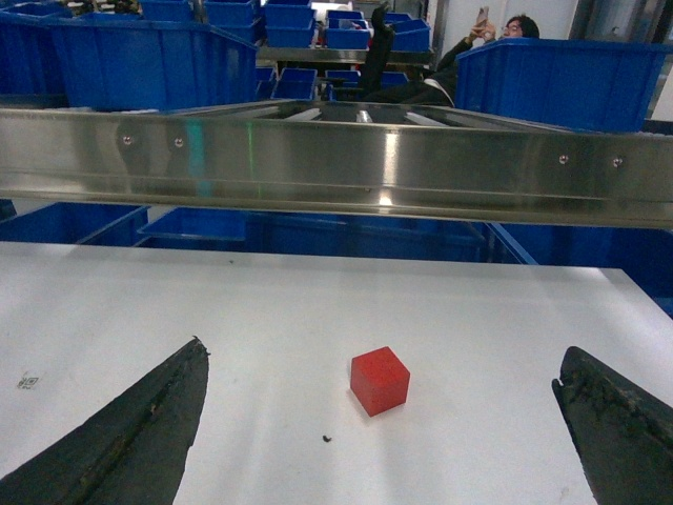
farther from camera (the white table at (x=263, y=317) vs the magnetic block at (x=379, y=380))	The white table
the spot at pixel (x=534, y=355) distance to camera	415mm
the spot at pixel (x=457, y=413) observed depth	345mm
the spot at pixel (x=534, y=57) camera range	862mm
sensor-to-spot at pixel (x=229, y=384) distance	365mm
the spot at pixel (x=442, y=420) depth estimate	339mm
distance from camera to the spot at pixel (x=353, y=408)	347mm
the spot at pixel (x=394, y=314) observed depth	460mm
